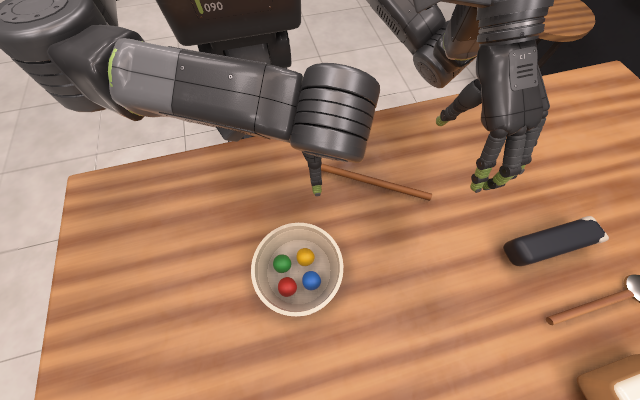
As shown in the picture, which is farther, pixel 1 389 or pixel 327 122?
pixel 1 389

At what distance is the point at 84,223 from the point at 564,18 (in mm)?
2167

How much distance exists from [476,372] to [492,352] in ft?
0.15

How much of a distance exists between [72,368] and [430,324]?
0.60 meters

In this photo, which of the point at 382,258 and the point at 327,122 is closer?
the point at 327,122

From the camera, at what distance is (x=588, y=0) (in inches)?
58.50

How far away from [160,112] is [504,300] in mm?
598

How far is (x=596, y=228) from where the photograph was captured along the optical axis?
18.91 inches

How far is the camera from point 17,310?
1166mm

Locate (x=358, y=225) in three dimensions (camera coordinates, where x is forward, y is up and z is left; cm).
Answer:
(53.1, -5.2, -7.9)

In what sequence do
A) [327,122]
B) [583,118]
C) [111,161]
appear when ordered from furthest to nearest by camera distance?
[111,161], [583,118], [327,122]

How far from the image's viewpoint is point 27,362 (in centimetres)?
108.2

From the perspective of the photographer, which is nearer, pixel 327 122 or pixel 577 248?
pixel 327 122

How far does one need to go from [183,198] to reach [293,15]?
47.4 cm

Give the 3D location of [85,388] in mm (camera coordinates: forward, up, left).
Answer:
(410, -298, 371)

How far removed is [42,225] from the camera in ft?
4.39

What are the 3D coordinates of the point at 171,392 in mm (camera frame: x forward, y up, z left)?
(409, -303, 234)

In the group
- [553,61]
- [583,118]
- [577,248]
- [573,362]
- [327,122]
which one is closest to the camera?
[327,122]

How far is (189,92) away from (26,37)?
0.16 metres

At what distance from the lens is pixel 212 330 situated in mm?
446

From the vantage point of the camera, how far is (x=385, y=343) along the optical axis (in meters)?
0.44

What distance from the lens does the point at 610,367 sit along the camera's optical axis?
41.0 centimetres

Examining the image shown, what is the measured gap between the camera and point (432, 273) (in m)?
0.49
